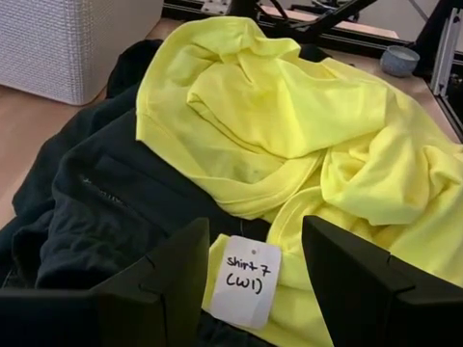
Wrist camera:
A grasp on the white tag requires a jaw opening of about 0.035 meters.
End to end, the white tag spans about 0.051 meters.
The estimated depth of the white tag from the camera is 0.187 meters.
